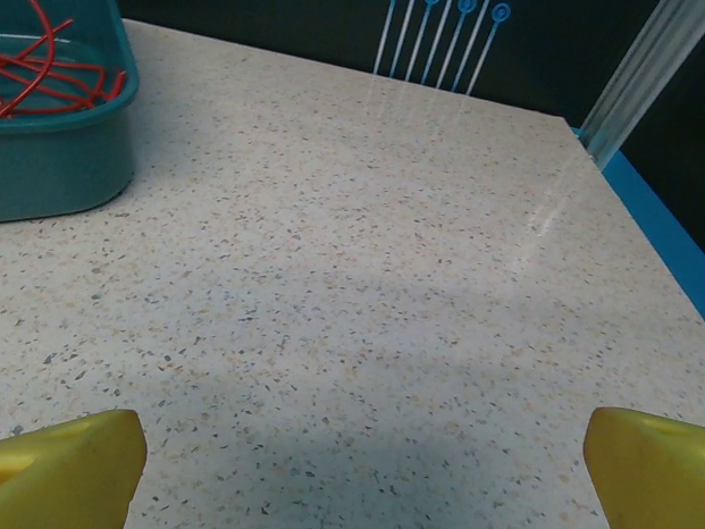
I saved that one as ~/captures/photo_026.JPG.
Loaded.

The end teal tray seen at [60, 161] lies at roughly 21.5 cm from the camera.
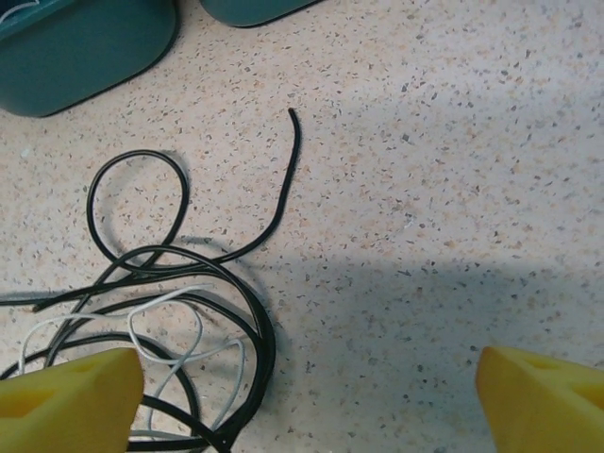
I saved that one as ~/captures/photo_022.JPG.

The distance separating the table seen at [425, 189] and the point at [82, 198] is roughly 19.6 cm.
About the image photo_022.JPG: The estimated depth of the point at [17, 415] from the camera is 7.3 cm.
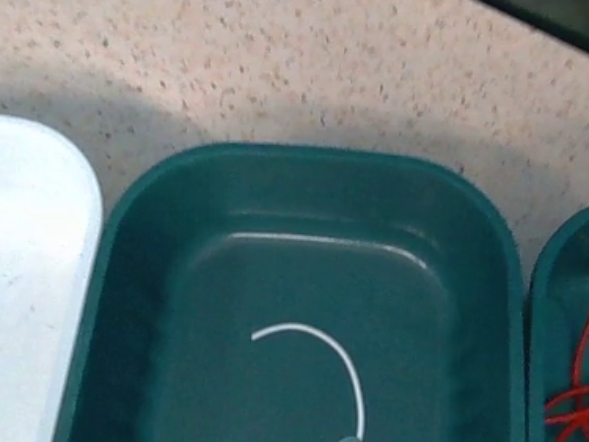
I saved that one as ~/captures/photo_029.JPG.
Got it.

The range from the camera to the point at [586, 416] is 26.1 cm.
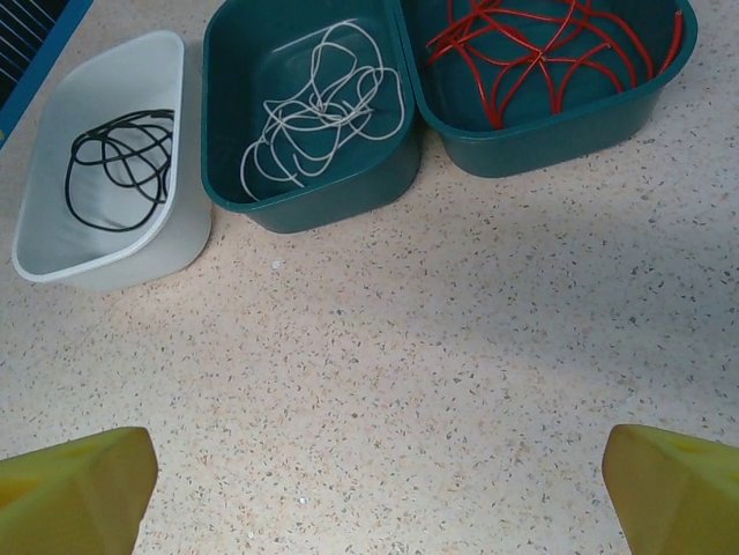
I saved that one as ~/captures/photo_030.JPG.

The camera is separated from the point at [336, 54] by 42.6 cm.
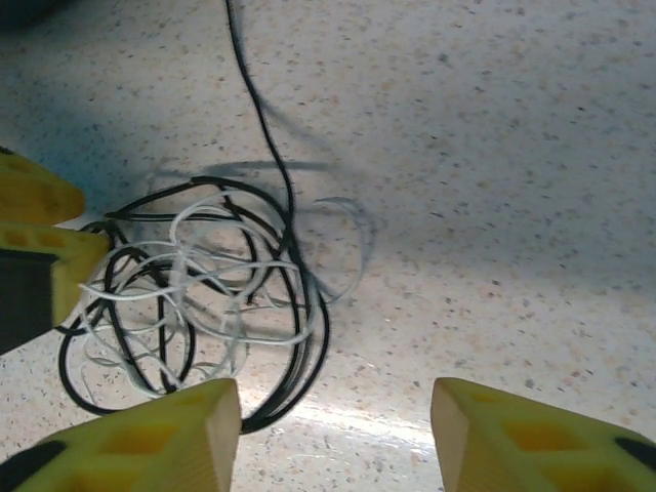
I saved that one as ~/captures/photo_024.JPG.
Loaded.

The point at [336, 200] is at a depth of 18.8 cm.
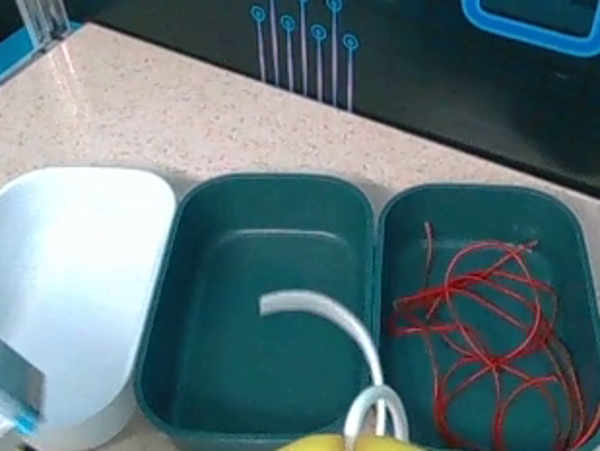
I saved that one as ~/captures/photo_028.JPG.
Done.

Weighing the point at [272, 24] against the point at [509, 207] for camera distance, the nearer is the point at [509, 207].
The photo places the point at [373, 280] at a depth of 57.8 cm.
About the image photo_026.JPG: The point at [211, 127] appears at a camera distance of 34.2 cm.
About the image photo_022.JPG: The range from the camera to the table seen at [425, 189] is 16.7 cm.
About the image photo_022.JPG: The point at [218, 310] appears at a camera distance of 16.5 cm.
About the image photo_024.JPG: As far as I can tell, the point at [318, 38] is 18.9 cm from the camera.
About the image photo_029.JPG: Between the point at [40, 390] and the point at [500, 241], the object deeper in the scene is the point at [40, 390].
